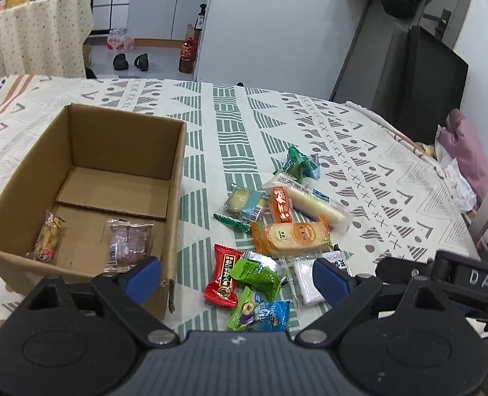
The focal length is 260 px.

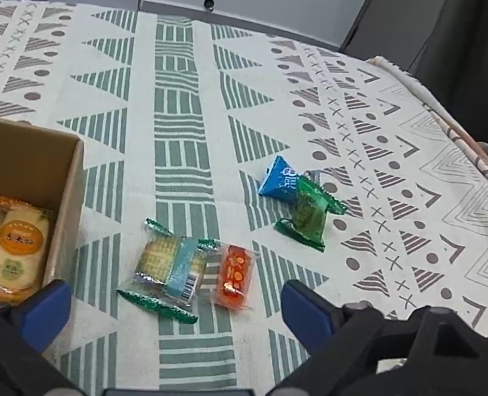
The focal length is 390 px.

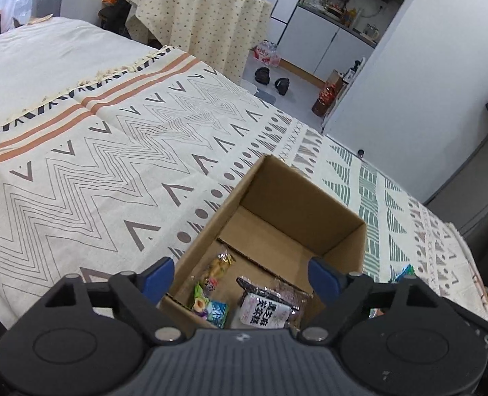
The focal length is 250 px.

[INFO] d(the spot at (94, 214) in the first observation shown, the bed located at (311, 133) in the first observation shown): 0.442 meters
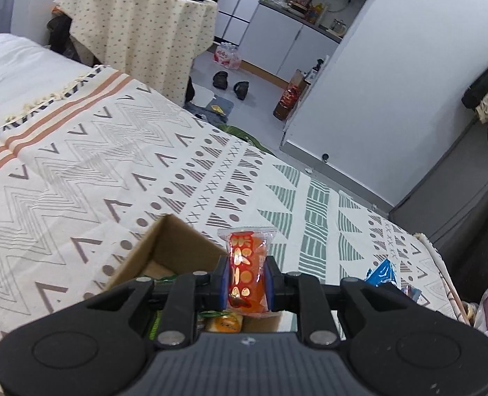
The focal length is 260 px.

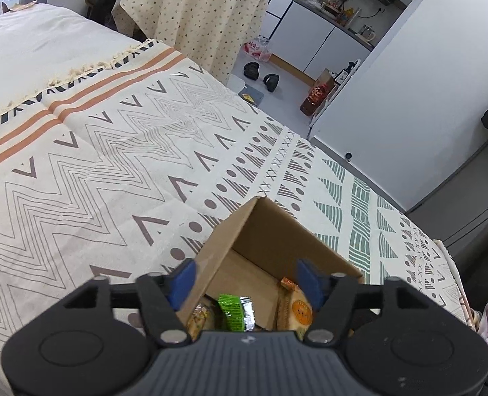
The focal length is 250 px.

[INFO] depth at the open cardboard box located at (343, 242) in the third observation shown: 0.306 meters
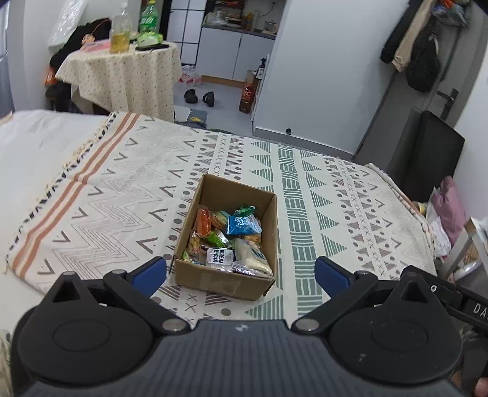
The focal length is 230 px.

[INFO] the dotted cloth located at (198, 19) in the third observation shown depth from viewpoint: 0.649 meters
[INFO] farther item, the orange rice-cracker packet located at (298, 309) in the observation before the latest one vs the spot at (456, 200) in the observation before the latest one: the spot at (456, 200) in the observation before the latest one
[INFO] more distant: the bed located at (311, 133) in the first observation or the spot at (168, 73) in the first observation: the spot at (168, 73) in the first observation
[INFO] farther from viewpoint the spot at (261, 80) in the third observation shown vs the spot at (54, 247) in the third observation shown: the spot at (261, 80) in the third observation shown
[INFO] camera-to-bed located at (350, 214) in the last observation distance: 0.611 meters
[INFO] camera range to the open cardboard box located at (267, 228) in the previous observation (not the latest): 0.257 meters
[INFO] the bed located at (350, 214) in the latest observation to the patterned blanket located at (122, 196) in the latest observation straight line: 0.620 meters
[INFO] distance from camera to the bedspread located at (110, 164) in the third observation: 0.328 meters
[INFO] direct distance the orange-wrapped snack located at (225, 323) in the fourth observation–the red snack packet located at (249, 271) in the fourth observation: 0.173 meters
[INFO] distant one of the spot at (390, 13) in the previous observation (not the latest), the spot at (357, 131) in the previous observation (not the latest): the spot at (390, 13) in the previous observation (not the latest)
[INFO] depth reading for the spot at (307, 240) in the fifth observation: 0.246 meters
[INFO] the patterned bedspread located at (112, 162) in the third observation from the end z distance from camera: 0.409 meters
